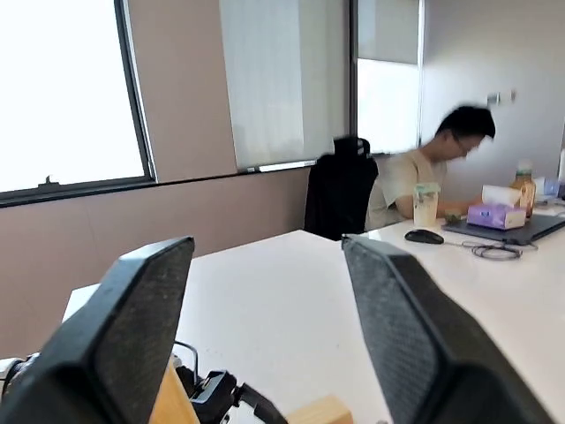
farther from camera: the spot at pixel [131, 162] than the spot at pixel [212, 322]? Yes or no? Yes
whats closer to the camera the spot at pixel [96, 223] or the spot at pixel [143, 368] The spot at pixel [143, 368] is closer.
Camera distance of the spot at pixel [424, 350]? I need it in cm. About 5.7 centimetres.
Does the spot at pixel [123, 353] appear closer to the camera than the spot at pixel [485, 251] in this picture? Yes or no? Yes
